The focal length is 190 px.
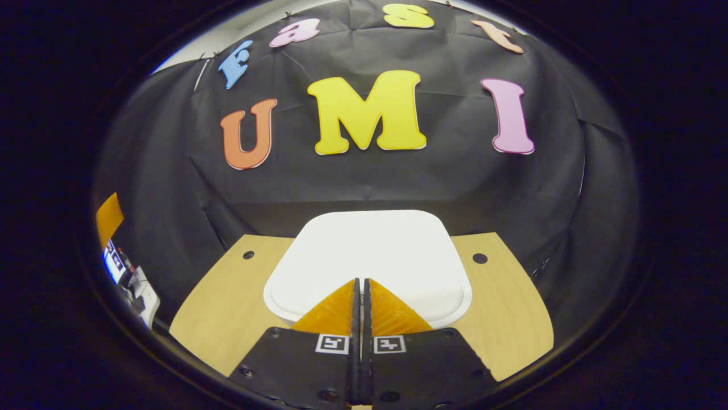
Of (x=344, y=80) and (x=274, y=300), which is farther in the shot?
(x=344, y=80)

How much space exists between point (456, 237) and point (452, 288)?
0.53m

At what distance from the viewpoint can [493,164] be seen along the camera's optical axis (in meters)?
0.44

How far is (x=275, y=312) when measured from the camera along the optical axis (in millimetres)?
123

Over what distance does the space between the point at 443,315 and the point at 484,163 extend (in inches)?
20.23

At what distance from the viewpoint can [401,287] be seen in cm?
18.2

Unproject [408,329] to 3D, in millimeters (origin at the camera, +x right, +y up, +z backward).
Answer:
(23, -73, -76)

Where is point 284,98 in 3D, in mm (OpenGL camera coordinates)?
(-285, 446, -471)

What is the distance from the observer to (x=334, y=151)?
0.53 metres

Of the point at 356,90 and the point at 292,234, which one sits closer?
the point at 356,90

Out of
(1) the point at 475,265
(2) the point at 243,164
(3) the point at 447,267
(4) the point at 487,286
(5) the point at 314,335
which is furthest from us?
(2) the point at 243,164

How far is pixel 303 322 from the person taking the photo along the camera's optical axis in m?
0.08

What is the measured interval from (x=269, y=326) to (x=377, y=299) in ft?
1.41

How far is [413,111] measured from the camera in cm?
43.8

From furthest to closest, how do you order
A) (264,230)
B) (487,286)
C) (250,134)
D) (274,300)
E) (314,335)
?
(264,230) → (250,134) → (487,286) → (274,300) → (314,335)

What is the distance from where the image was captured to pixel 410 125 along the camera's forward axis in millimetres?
459

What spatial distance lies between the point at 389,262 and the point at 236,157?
750 millimetres

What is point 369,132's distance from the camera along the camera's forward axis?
49.2 cm

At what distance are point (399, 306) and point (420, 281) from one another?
0.09 metres

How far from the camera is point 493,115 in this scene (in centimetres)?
36.0

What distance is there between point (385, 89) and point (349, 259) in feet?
1.71

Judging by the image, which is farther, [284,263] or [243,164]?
[243,164]

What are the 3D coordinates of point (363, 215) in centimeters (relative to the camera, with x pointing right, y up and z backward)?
(-0.3, -0.8, -29.1)
